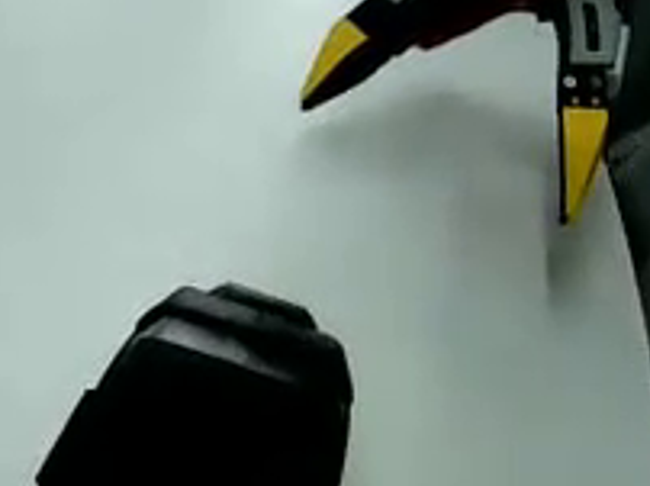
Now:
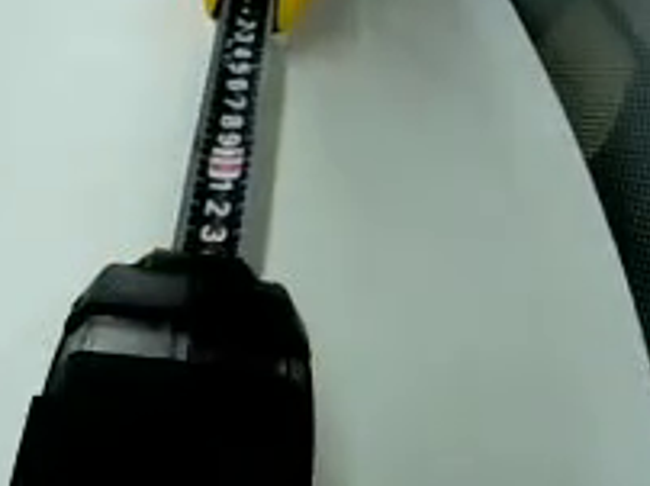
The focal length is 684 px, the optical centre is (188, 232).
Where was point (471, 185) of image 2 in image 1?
[537, 366]
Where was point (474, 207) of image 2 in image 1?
[535, 388]
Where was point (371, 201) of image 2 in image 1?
[439, 358]
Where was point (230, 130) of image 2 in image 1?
moved
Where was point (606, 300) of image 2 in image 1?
out of view
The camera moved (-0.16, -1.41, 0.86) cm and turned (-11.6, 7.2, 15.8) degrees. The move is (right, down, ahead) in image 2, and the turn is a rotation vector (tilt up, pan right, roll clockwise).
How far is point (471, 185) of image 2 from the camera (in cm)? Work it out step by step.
In image 1: (537, 366)
Lens distortion: too large to triangulate
Depth ≈ 25.3 cm
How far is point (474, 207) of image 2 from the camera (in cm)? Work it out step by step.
In image 1: (535, 388)
Lens distortion: too large to triangulate
Depth ≈ 24.4 cm
